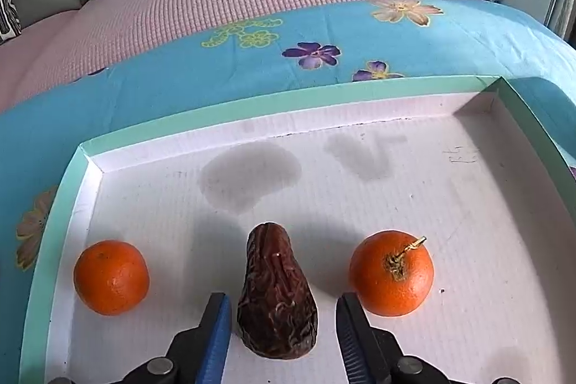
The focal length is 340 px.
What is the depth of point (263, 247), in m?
0.125
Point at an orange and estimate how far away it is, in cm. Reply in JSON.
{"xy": [391, 265], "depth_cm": 12.3}
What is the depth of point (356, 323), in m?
0.092
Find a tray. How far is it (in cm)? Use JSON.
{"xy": [450, 160], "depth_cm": 18.1}
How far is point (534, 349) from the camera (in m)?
0.117
